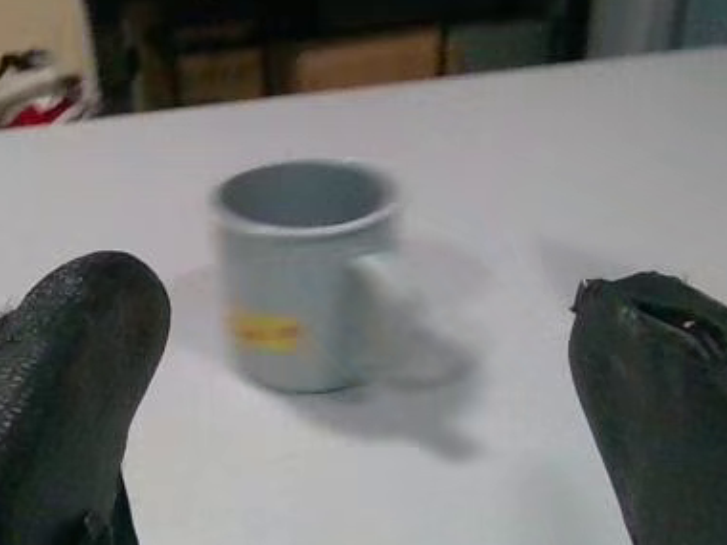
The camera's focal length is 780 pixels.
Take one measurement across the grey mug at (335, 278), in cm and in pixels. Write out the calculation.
Real span ≈ 10.7 cm
Edge pixels: (321, 161), (349, 385)
Apparent span = √((349 - 321)² + (385 - 161)²) = 226 px
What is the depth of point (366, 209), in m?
0.35
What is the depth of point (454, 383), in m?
0.34
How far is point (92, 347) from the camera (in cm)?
7.5
